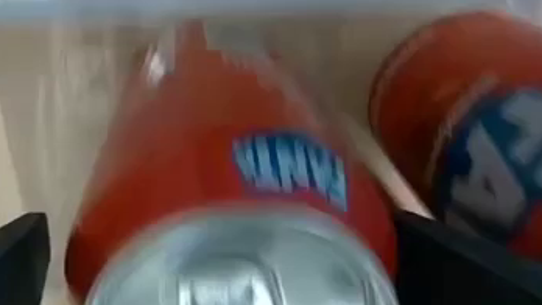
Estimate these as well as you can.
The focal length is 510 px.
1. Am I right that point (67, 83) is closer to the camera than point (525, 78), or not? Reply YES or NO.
NO
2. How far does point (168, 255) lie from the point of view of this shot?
About 8.2 cm
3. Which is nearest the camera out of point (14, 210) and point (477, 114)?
Point (477, 114)
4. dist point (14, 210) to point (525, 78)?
About 18.8 cm
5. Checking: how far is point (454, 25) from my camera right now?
About 18.6 cm
